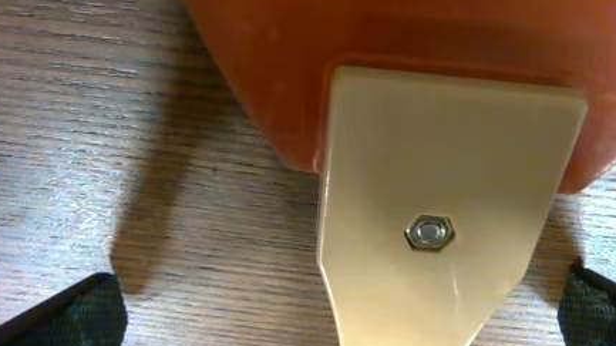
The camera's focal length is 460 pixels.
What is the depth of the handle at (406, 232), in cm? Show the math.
True span ≈ 3.3 cm
Opposite edges: (320, 224), (534, 244)
Span in pixels = √((534 − 320)² + (244 − 224)²) = 215 px
Depth = focal length × true span ÷ span in pixels = 460 × 3.3 ÷ 215 = 7.1 cm
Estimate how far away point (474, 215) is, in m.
0.068
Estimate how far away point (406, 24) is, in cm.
6.1
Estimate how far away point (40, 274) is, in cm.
9.9
